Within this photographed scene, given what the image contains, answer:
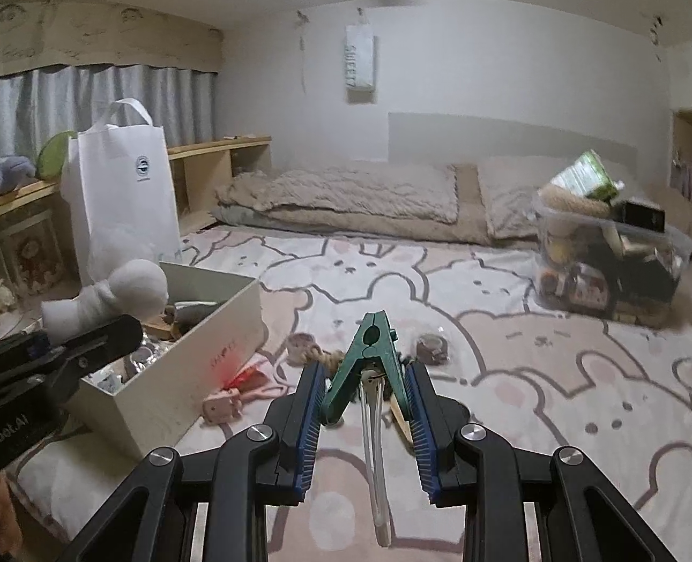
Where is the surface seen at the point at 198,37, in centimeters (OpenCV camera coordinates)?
(-71.9, -114.6, 113.5)

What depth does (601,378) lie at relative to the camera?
37.3cm

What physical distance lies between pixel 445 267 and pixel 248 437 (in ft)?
2.46

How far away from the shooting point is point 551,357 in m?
0.45

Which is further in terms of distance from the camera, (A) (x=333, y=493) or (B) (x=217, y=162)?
(B) (x=217, y=162)

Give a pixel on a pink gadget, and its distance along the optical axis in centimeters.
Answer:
[223, 408], 36.8 centimeters

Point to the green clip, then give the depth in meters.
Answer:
(369,354), 0.115 meters

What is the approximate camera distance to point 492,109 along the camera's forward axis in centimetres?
114.0

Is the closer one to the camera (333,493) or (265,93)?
(333,493)

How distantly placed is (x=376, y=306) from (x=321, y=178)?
2.055 feet

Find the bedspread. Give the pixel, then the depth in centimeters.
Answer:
(577,400), 34.6 centimeters

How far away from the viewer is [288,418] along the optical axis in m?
0.09

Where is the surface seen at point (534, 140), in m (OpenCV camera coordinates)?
(0.777, -0.595, 1.128)

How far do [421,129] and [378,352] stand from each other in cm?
135.4

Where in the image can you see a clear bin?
(615,266)

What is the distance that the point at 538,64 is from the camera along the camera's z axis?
3.230 feet

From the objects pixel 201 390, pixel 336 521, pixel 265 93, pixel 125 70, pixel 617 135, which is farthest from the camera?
pixel 265 93

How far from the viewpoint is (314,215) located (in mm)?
1051

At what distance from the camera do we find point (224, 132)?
1.50m

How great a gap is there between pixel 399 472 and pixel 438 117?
4.313 ft

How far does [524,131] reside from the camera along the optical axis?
3.704 feet
